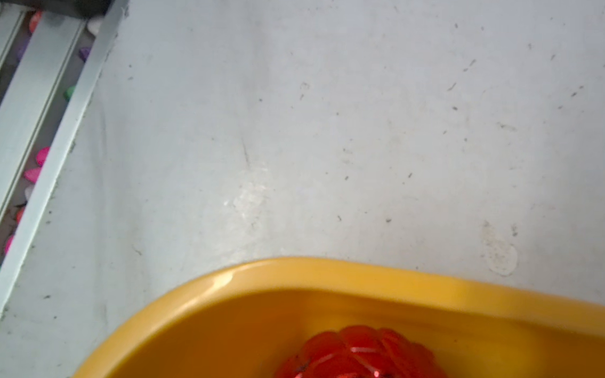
Q: What's the range from the camera to the spot at pixel column 469, row 233? Reply in plain English.
A: The camera depth at the spot at pixel column 469, row 233 is 4.9 inches.
Q: What's the distance to the spot at pixel column 130, row 359 from the camera position? Reply in plain English.
A: The z-distance from the camera to the spot at pixel column 130, row 359 is 2.7 inches.
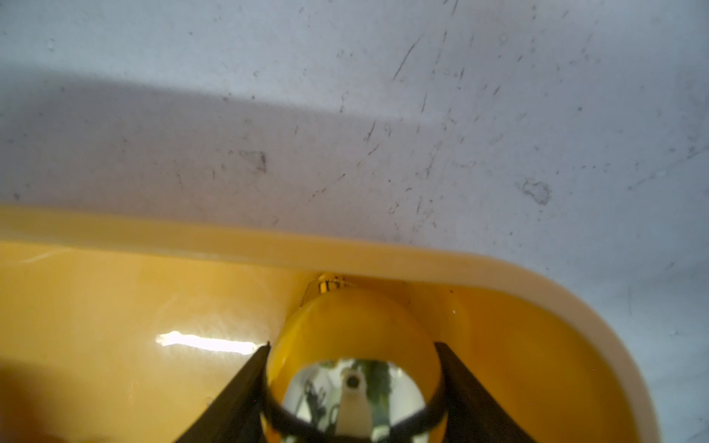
Q: What's the range from the camera to the spot at pixel column 512, row 17? Reply in plain English.
A: The camera depth at the spot at pixel column 512, row 17 is 4.3 inches.
Q: What's the distance to the spot at pixel column 389, row 140 from the camera position? Reply in plain English.
A: The z-distance from the camera to the spot at pixel column 389, row 140 is 4.3 inches.
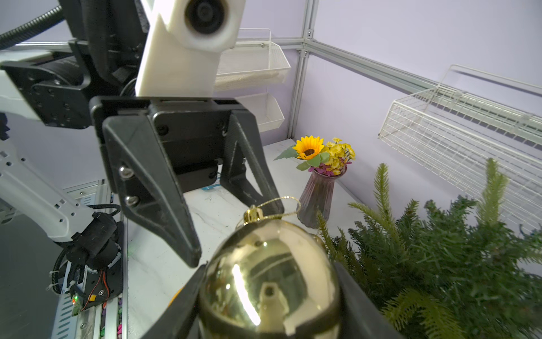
Q: What's the range from the camera to the spot at pixel column 459, row 49? Reply in plain English.
A: The camera depth at the spot at pixel column 459, row 49 is 14.9 inches.
Q: What's the distance to the spot at pixel column 382, row 97 from the camera position? Reply in plain English.
A: The z-distance from the camera to the spot at pixel column 382, row 97 is 21.4 inches.
